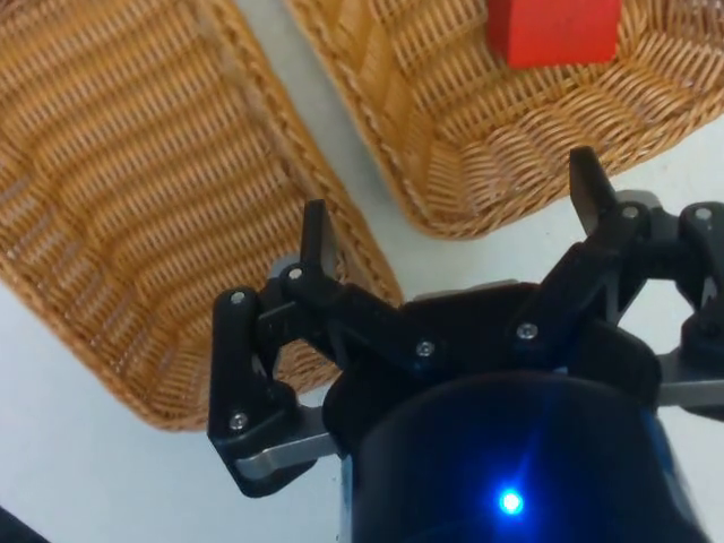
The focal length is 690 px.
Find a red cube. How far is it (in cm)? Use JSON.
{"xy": [554, 29], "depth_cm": 31.7}
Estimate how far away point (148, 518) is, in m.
0.613
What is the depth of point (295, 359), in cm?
45.2
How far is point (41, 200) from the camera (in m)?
0.418
